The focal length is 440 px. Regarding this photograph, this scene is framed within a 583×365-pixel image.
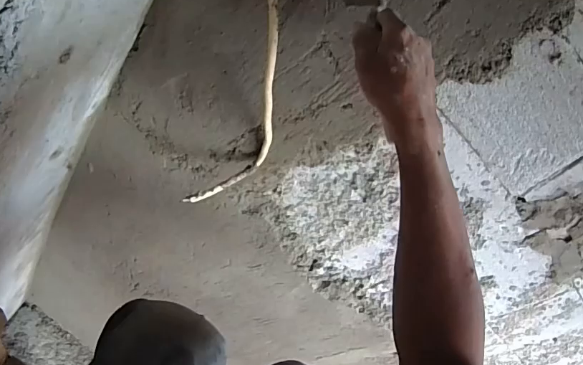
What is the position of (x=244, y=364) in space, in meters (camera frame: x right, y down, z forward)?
(-0.133, 0.571, 1.295)

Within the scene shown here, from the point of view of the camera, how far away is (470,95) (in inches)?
21.07

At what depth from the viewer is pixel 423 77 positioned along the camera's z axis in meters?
0.379

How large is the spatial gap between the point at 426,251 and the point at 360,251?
454 millimetres

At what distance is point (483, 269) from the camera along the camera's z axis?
714mm

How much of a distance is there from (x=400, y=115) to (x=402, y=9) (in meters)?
0.185

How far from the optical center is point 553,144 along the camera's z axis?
529 mm

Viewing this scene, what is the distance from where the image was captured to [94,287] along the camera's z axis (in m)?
1.402

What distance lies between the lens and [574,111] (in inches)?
19.22

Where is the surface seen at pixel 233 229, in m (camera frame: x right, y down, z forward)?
(-0.114, 0.094, 0.871)

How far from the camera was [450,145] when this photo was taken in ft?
1.967

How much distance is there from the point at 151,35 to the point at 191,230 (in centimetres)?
44.5

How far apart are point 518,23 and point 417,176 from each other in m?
0.248

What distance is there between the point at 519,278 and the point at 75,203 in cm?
102.9

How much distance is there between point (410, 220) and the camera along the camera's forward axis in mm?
374

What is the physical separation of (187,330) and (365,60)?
0.293m

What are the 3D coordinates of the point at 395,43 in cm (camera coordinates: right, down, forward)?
(9.7, -12.3, 37.8)

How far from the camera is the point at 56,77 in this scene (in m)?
0.478
